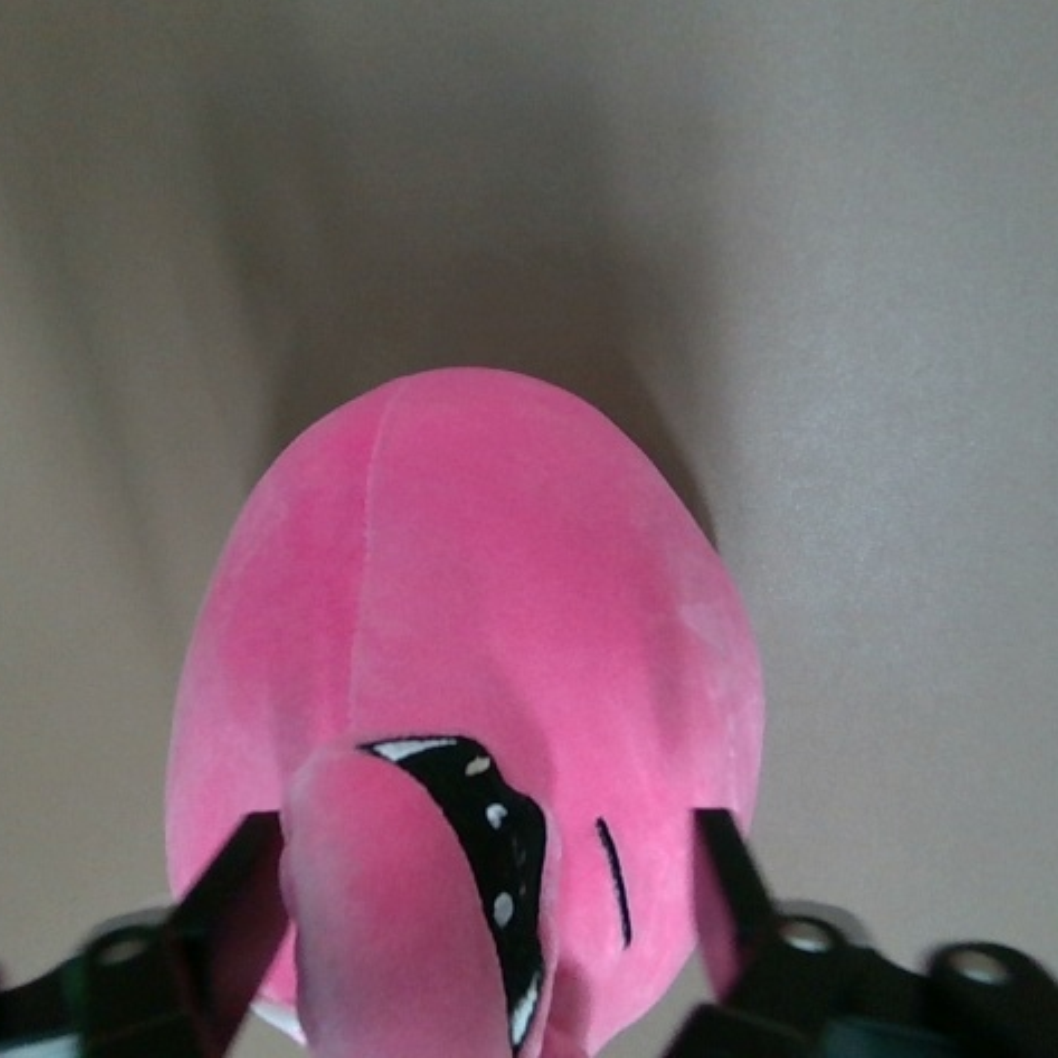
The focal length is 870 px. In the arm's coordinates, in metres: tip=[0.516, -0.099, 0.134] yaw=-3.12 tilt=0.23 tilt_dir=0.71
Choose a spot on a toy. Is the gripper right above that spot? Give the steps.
Toy: at (464, 721)
Spot straight below the gripper: (581, 600)
Gap right in the image ≈ -0.002 m
Gap up in the image ≈ 0.027 m (measured in the arm's xy plane; from this camera angle, the point appears below the landing spot)
Image right, in the arm's axes = (cos(yaw), sin(yaw)) = (cos(-3.12), sin(-3.12)) = (-1.000, -0.022)
Image up, in the arm's axes = (-sin(yaw), cos(yaw)) = (0.022, -1.000)
Move = gap right * image right + gap up * image up = -0.002 * (-1.000, -0.022) + 0.027 * (0.022, -1.000) = (0.003, -0.027) m
New position = tip + move = (0.516, -0.099) + (0.003, -0.027) = (0.519, -0.126) m
Length of the move = sqrt(0.003^2 + (-0.027)^2) = 0.027 m
Lined up (within 0.02 m)? 0.027 >= 0.02, so no
